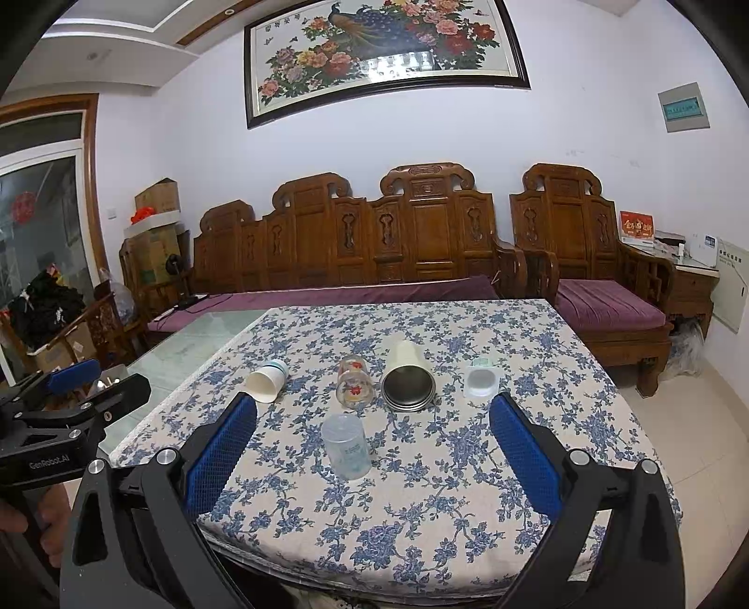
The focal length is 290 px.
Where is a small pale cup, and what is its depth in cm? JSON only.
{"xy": [480, 381], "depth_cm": 47.4}
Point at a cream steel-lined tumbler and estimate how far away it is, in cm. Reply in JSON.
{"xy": [407, 380], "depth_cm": 49.4}
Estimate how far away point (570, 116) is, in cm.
109.5
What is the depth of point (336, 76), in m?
1.317
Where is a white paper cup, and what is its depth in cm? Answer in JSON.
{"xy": [265, 381], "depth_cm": 52.4}
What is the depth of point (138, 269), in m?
1.605
